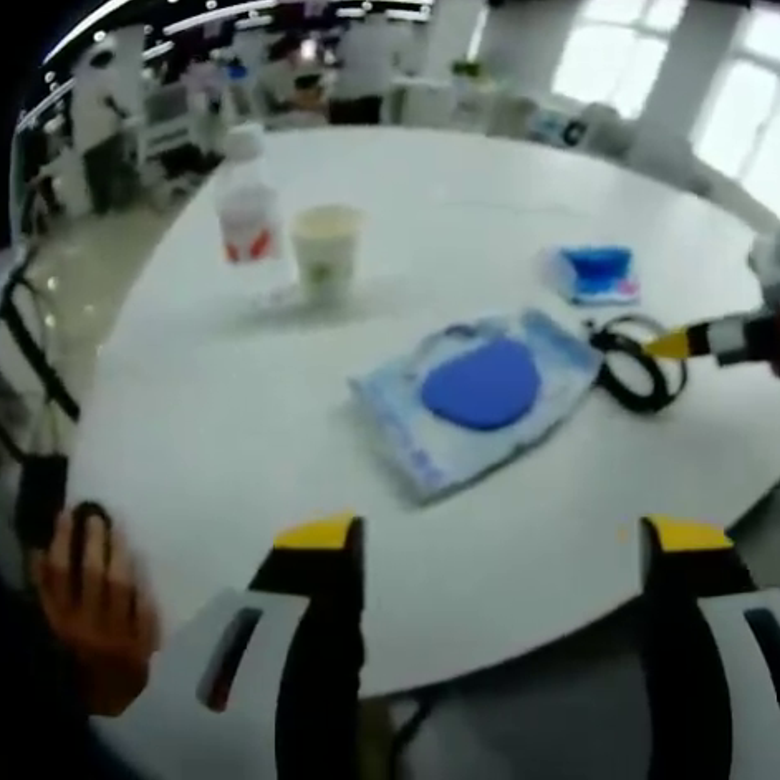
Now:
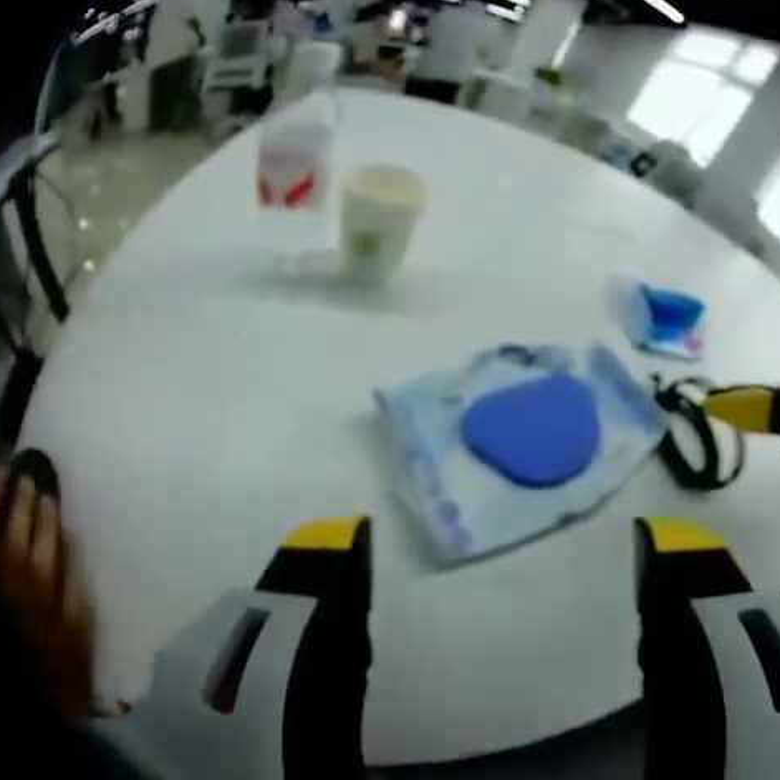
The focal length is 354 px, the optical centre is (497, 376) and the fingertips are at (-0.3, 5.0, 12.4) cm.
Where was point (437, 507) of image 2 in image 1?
[410, 455]
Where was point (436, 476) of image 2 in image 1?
[406, 433]
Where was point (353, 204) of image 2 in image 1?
[303, 245]
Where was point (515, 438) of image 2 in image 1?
[467, 396]
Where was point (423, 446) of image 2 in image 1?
[392, 413]
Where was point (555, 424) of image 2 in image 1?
[499, 378]
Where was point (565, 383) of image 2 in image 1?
[504, 345]
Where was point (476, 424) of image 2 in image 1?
[433, 391]
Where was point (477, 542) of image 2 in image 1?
[447, 477]
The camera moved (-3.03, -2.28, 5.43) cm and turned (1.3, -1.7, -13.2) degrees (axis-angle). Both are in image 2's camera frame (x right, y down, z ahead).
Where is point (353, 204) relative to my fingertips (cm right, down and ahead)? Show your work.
In image 1: (303, 245)
Lens distortion: too large to triangulate
Depth by eye ≈ 19.5 cm
Right of the camera ≈ -9.3 cm
Down from the camera ≈ -11.0 cm
Offset = (right, down, depth) - fingertips = (-9.3, -11.0, 19.5) - (-0.3, 5.0, 12.4) = (-9.0, -16.0, 7.1) cm
Between the fingers? no
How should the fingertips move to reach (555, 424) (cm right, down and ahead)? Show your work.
In image 1: (499, 378)
Lens distortion: small
Without the rotation = (499, 378) rotated by (-1.3, 1.7, 13.2) degrees = (508, 388)
Shift in x = 508 - 555 = -47 px
Pixels from centre = 508 - 497 = 11 px
Depth = (focal length × move right - pixels from centre × move ahead) / shift = (354 × (-3.03) - 11 × 5.43) / (-47) = (-1072.62 - 59.73) / (-47) = -1132.35 / (-47) = 24.1 cm
Right of the camera ≈ 4.0 cm
Down from the camera ≈ 3.4 cm
Offset = (right, down, depth) - fingertips = (4.0, 3.4, 24.1) - (-0.3, 5.0, 12.4) = (4.3, -1.6, 11.7) cm
Between the fingers? no
